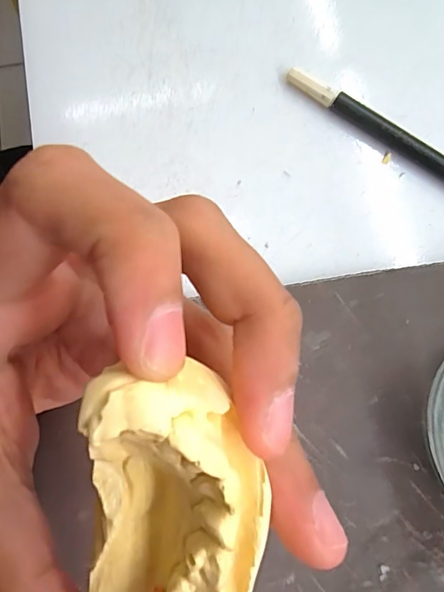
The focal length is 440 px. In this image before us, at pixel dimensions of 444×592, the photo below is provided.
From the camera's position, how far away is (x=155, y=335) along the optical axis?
68mm

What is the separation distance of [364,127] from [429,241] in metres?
0.055

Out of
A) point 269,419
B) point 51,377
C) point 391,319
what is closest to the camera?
point 269,419

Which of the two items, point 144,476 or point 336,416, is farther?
point 336,416

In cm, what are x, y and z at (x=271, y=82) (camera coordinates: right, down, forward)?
(2.4, -9.9, 18.1)

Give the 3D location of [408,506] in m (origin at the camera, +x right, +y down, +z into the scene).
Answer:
(0.067, 0.069, 0.177)

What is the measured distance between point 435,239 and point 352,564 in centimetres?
12.1

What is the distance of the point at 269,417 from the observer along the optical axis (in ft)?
0.268

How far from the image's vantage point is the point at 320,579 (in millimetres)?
177

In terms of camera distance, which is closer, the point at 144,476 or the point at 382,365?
the point at 144,476

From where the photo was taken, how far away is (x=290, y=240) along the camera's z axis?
7.12 inches

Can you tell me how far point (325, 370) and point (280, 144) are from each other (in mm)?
94

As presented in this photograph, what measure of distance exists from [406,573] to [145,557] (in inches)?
4.82

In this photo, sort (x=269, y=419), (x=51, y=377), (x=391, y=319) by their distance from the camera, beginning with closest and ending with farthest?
(x=269, y=419)
(x=51, y=377)
(x=391, y=319)

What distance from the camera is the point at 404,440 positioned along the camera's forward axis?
177 mm

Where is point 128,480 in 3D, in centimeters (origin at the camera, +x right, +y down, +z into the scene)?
(-1.6, 2.9, 8.8)

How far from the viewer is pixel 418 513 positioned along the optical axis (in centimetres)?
17.7

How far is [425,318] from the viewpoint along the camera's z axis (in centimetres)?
17.6

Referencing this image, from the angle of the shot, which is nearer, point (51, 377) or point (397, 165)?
point (51, 377)

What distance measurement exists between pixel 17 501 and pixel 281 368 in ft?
0.235

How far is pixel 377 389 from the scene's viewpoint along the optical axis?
17.8cm

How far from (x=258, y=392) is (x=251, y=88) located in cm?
14.8

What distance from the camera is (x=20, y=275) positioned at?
0.290 feet
